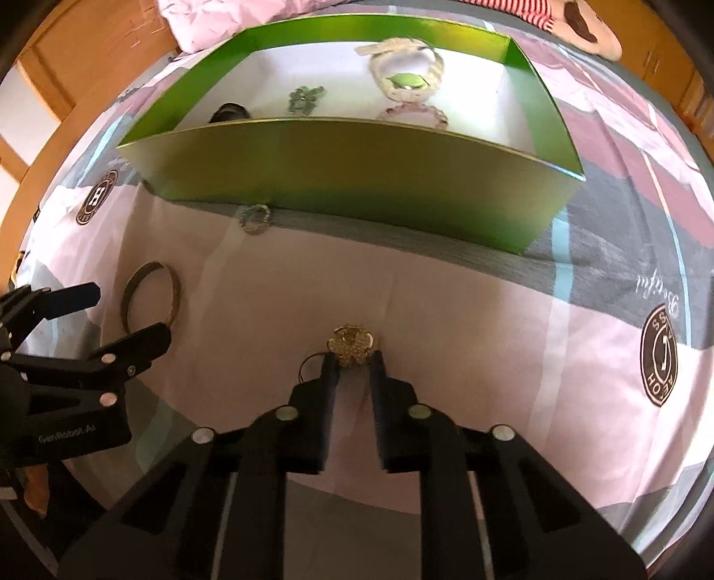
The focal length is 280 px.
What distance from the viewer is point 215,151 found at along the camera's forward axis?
12.0 centimetres

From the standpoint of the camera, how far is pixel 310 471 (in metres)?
0.064

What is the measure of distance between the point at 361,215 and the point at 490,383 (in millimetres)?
115

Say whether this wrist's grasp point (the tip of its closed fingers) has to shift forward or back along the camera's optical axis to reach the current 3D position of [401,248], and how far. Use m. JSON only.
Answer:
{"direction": "forward", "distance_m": 0.020}

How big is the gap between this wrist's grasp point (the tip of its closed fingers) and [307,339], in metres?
0.028

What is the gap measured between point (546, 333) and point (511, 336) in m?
0.025

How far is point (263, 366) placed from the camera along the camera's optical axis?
5.34 inches

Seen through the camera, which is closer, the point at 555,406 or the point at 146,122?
the point at 555,406

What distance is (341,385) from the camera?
130mm

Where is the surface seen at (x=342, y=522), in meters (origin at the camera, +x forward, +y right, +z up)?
(0.104, -0.005, -0.118)

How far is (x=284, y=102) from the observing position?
21.2cm

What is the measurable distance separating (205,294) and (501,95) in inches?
11.99

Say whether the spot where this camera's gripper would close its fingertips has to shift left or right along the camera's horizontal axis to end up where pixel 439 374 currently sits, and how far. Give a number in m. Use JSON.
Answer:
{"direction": "right", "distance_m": 0.042}

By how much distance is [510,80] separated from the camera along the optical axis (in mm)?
155

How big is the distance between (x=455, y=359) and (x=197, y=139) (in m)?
0.176

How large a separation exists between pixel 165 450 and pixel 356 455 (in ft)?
0.393

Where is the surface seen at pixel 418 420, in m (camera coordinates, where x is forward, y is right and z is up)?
(0.074, 0.020, -0.039)

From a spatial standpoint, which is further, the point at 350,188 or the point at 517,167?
the point at 350,188

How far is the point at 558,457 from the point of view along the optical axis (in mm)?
101

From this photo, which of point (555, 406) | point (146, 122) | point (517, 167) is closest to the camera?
point (517, 167)

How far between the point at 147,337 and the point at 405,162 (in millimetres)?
148

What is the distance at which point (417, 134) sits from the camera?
0.290 feet

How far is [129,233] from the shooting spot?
0.550 ft

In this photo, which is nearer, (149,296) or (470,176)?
(470,176)

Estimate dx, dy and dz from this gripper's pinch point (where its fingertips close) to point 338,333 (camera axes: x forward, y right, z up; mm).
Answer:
(4, -8, 16)

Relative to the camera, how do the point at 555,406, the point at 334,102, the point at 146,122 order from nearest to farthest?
the point at 555,406
the point at 146,122
the point at 334,102

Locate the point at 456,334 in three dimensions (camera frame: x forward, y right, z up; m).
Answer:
(0.132, 0.053, -0.022)
